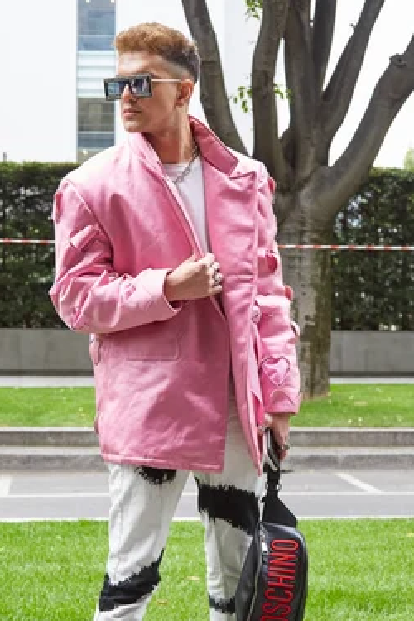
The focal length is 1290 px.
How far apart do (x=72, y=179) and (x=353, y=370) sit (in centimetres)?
1655

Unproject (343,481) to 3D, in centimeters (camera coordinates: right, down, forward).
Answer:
(108, 134, 1017)

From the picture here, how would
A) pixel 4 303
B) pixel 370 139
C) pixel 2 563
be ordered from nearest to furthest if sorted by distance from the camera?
pixel 2 563, pixel 370 139, pixel 4 303

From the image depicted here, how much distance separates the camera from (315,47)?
1462 cm

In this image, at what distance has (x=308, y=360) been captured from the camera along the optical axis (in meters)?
14.2

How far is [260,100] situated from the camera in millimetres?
13181

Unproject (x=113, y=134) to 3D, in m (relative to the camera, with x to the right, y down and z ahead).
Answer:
(-3.13, -5.86, 43.58)

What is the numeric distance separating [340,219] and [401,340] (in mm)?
2076

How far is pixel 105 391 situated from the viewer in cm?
340

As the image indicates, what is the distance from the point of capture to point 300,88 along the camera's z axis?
558 inches

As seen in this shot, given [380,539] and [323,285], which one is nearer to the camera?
[380,539]

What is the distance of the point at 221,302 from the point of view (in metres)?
3.39

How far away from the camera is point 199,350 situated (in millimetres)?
3360

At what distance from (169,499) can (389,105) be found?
1104 centimetres

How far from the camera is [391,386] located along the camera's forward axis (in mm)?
16943

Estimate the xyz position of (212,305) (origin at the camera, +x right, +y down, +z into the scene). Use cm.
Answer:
(2, -1, 337)

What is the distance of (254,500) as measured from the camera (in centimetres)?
352

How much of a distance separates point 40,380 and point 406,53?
278 inches

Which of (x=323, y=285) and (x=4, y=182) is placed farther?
(x=4, y=182)

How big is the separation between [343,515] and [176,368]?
5.19 meters

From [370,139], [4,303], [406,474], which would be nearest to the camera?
[406,474]

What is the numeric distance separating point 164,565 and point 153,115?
11.2 feet
